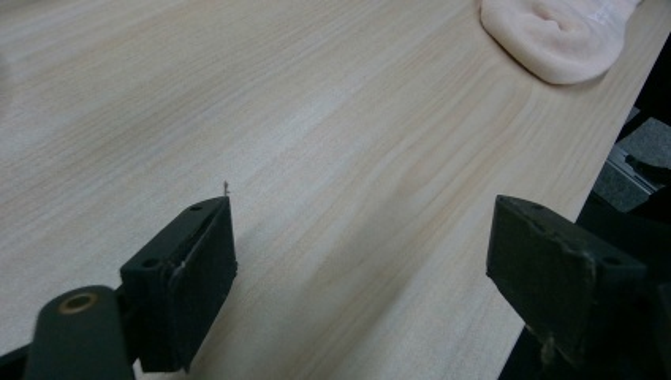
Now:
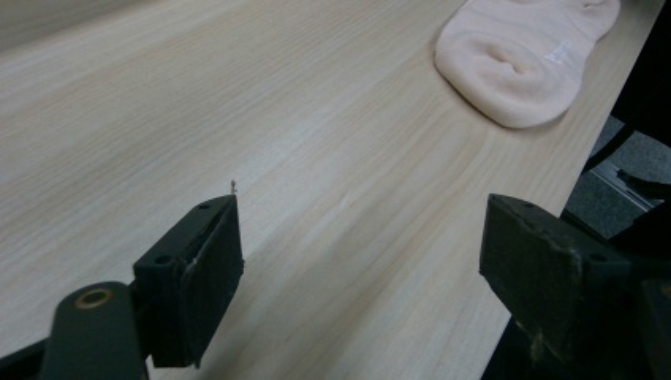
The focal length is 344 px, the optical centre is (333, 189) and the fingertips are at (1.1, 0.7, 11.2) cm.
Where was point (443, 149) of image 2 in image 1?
[492, 102]
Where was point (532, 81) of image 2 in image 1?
[577, 39]
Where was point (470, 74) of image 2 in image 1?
[517, 31]
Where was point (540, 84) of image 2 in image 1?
[585, 42]
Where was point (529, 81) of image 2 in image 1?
[574, 38]
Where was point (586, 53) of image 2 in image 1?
[627, 15]
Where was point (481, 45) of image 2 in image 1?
[528, 2]
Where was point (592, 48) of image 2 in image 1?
[633, 11]
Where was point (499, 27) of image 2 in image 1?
out of view
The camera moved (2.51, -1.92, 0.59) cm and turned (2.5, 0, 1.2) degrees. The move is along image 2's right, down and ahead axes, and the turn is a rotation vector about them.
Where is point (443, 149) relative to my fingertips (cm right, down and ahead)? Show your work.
In image 1: (492, 102)
Lens distortion: small
With the camera's turn undone = (492, 102) rotated by (-2.5, 0, -1.2) degrees = (489, 115)
Shift in x = 489 - 443 = 46 px
Pixels from centre = 489 - 333 = 156 px
Depth = (focal length * move right - pixels from centre * move ahead) / shift = (344 * 2.51 - 156 * 0.59) / 46 = (863.44 - 92.04) / 46 = 771.4 / 46 = 16.8 cm
Right of the camera = (x - centre x) * depth / focal length = (443 - 333) * 16.8 / 344 = 5.4 cm
Down from the camera = (y - centre y) * depth / focal length = (149 - 189) * 16.8 / 344 = -2.0 cm
From the fingertips = (right, down, depth) - fingertips = (5.4, -2.0, 16.8) - (1.1, 0.7, 11.2) = (4.3, -2.7, 5.6) cm
Is that point where the fingertips would close? no
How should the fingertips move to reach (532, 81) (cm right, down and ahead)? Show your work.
In image 1: (577, 39)
Lens distortion: small
With the camera's turn undone = (577, 39) rotated by (-2.5, 0, -1.2) degrees = (570, 52)
Shift in x = 570 - 532 = 38 px
Pixels from centre = 570 - 333 = 237 px
Depth = (focal length * move right - pixels from centre * move ahead) / shift = (344 * 2.51 - 237 * 0.59) / 38 = (863.44 - 139.83) / 38 = 723.61 / 38 = 19.0 cm
Right of the camera = (x - centre x) * depth / focal length = (532 - 333) * 19.0 / 344 = 11.0 cm
Down from the camera = (y - centre y) * depth / focal length = (81 - 189) * 19.0 / 344 = -6.0 cm
From the fingertips = (right, down, depth) - fingertips = (11.0, -6.0, 19.0) - (1.1, 0.7, 11.2) = (9.9, -6.7, 7.8) cm
Is that point where the fingertips would close? no
